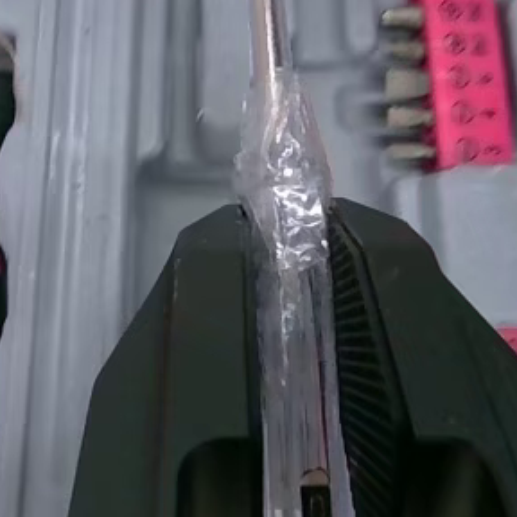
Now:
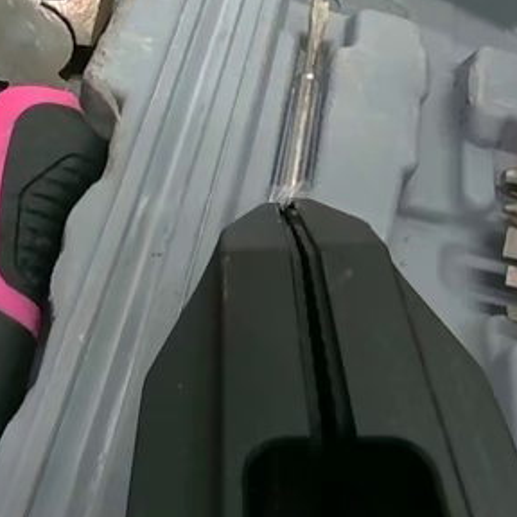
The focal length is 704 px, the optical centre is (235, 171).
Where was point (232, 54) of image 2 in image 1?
out of view
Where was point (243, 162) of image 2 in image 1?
[135, 74]
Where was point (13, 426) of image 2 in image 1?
[0, 352]
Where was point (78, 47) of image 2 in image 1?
out of view
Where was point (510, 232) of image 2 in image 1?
[390, 75]
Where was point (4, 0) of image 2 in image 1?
out of view
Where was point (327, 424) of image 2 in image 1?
on the gripper
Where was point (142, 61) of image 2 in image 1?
out of view
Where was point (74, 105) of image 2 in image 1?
out of view
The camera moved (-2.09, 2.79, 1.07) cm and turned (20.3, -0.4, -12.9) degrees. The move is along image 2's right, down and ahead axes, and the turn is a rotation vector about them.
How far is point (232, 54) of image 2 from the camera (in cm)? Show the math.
Match in image 1: out of view, so can't triangulate
Depth by eye ≈ 14.0 cm
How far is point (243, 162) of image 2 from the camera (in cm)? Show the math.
Match in image 1: (135, 74)
Lens distortion: small
Without the rotation = (135, 74) rotated by (-20.3, 0.4, 12.9) degrees = (135, 304)
Parallax in y = 304 - 162 = 142 px
Pixels from centre = 304 - 171 = 133 px
Depth = (focal length · move down - pixels from centre · move ahead) / parallax = (704 · 2.79 - 133 · 1.07) / 142 = (1964.16 - 142.31) / 142 = 1821.85 / 142 = 12.8 cm
